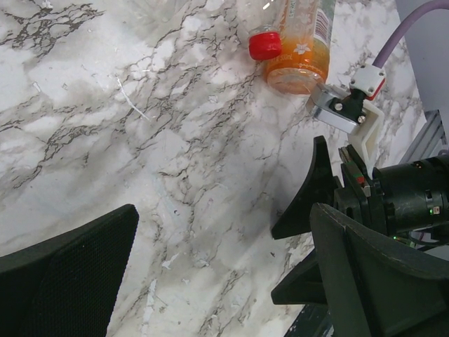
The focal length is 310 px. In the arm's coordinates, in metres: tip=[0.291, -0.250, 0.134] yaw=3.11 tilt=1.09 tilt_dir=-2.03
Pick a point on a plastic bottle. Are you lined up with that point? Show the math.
Plastic bottle: pixel (297, 69)
Spot straight below the gripper: (131, 203)
Gap right in the image ≈ 0.144 m
Gap up in the image ≈ 0.130 m
Image right, in the arm's axes = (cos(yaw), sin(yaw)) = (cos(3.11), sin(3.11)) = (-1.000, 0.032)
Image up, in the arm's axes = (-sin(yaw), cos(yaw)) = (-0.032, -1.000)
Move = gap right × image right + gap up × image up = 0.144 × (-1.000, 0.032) + 0.130 × (-0.032, -1.000) = (-0.148, -0.125) m
Goal = tip + move = (0.291, -0.250) + (-0.148, -0.125) = (0.143, -0.375) m
Distance to move = √((-0.148)² + (-0.125)²) = 0.194 m
Lined up (within 0.02 m)? 0.194 ≥ 0.02, so no
